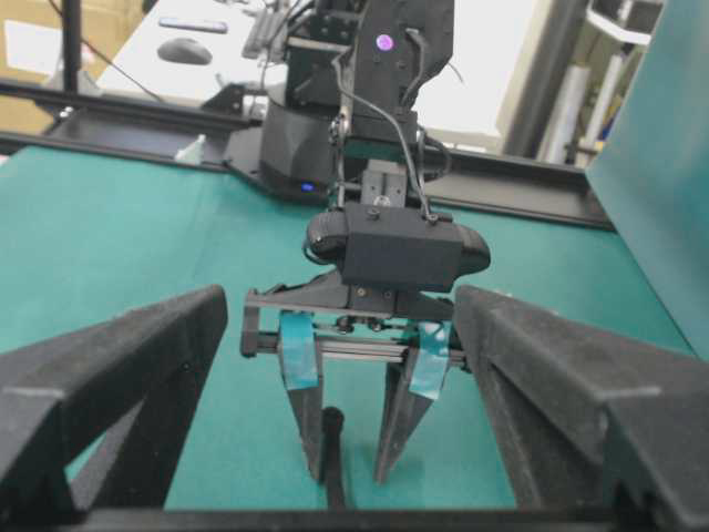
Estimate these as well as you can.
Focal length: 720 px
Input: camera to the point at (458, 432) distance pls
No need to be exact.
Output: 520 millimeters.
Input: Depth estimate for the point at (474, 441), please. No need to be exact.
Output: 515 millimeters.
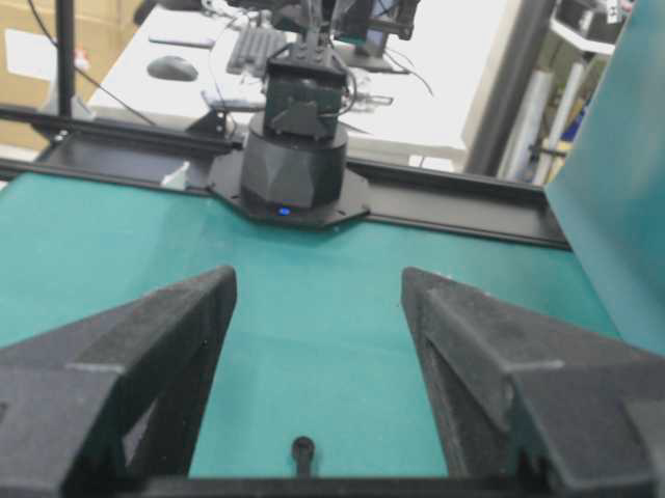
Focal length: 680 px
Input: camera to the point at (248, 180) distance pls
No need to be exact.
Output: 824 millimeters.
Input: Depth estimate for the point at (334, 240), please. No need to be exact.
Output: 793 millimeters.
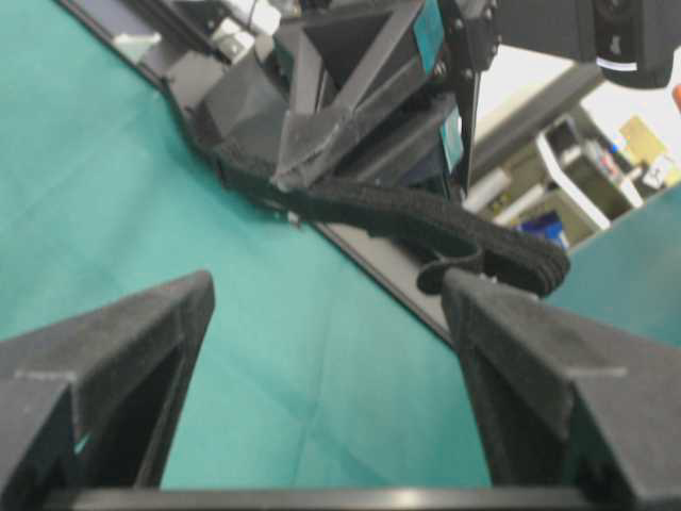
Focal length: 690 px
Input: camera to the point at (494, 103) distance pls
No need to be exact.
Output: 2626 millimeters.
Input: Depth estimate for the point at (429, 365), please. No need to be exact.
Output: 725 millimeters.
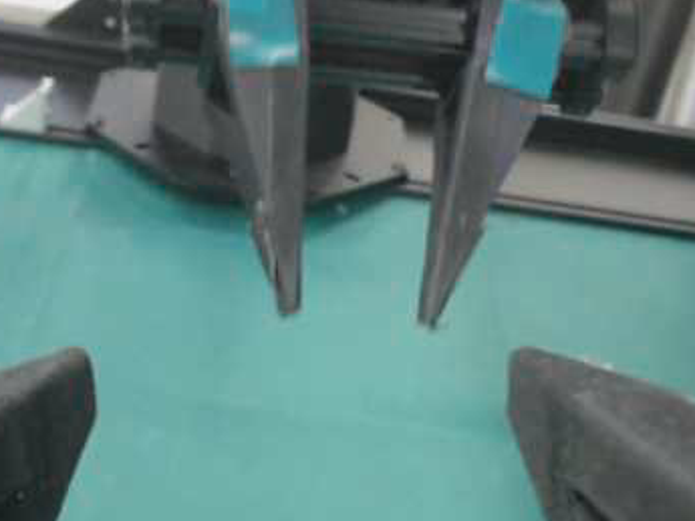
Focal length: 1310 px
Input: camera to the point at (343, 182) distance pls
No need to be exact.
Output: 802 millimeters.
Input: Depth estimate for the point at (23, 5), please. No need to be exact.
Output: 1149 millimeters.
